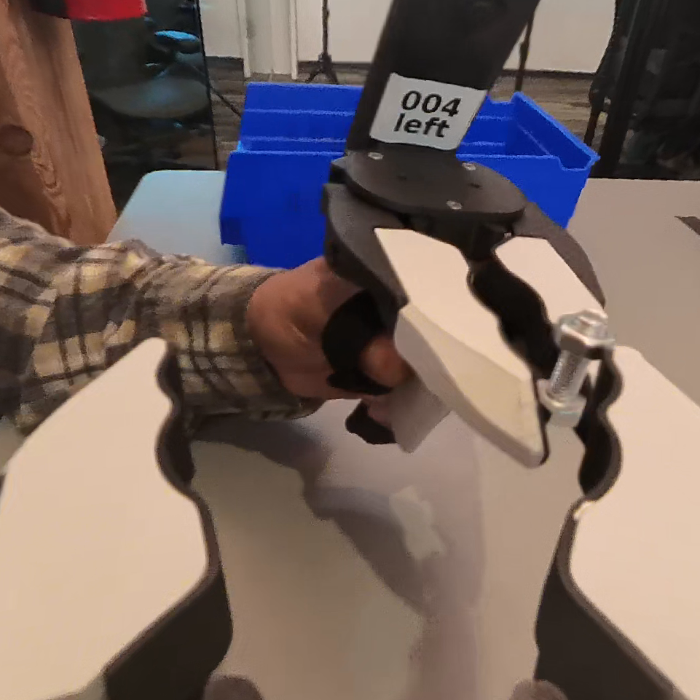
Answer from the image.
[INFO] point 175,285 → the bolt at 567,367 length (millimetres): 213
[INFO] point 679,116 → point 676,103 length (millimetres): 51
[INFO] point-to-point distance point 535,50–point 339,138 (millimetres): 5166
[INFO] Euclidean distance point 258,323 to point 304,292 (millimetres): 34
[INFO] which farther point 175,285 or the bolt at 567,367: point 175,285
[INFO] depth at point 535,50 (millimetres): 4973
